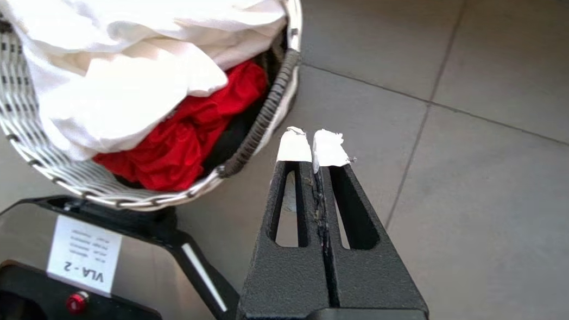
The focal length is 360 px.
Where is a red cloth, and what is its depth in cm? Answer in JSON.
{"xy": [161, 164], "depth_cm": 37.5}
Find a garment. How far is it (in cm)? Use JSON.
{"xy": [134, 42], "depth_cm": 31.6}
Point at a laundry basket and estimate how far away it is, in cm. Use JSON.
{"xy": [81, 177], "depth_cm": 43.5}
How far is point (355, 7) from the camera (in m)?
0.686
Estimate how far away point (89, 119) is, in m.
0.315
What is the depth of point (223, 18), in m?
0.333
